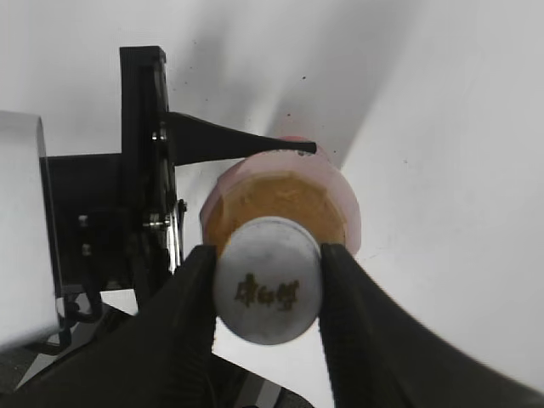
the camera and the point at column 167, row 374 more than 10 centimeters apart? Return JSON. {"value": false}
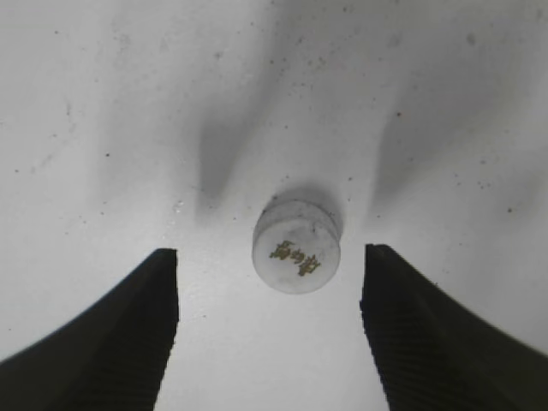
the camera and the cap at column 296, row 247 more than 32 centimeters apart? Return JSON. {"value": false}
